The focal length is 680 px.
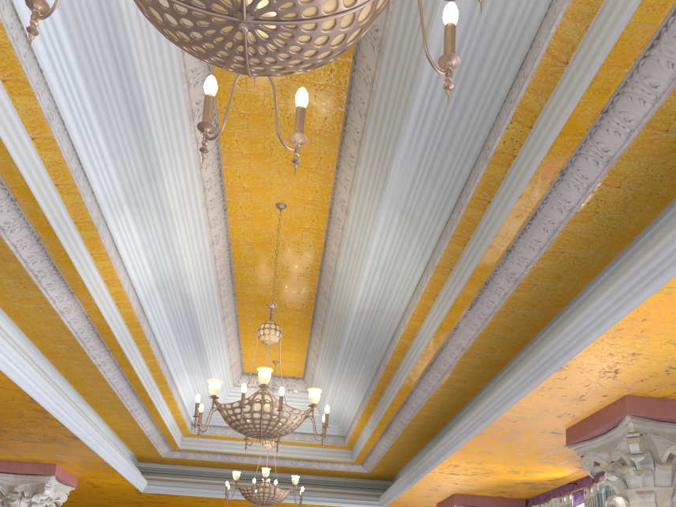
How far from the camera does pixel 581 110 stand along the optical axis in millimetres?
3440

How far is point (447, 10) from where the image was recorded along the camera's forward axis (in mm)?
1984

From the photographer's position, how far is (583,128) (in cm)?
354

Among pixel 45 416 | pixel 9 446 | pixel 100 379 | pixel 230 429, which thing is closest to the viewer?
pixel 45 416

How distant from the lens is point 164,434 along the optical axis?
9607 millimetres

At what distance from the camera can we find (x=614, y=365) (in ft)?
14.5

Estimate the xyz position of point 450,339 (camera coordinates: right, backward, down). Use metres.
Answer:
(0.96, -5.82, 0.71)

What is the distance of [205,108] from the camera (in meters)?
2.23

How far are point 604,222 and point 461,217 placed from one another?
0.95m

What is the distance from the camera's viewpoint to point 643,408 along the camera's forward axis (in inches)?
192

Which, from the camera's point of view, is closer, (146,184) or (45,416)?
(146,184)

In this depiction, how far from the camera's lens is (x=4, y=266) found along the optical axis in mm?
4975

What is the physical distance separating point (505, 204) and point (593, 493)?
4.40m

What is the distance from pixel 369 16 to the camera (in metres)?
1.86

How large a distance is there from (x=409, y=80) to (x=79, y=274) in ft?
9.02

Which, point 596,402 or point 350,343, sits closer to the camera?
point 596,402

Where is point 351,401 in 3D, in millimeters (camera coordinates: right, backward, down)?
(177, -9226, 1979)

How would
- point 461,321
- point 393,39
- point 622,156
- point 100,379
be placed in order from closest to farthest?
1. point 622,156
2. point 393,39
3. point 461,321
4. point 100,379

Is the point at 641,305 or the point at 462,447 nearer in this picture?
the point at 641,305

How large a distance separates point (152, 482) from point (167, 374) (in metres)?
3.47

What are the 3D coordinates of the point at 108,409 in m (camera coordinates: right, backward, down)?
(-2.82, -8.17, 1.85)

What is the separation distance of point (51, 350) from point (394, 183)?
3658 millimetres

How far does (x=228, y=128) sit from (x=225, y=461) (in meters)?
6.77
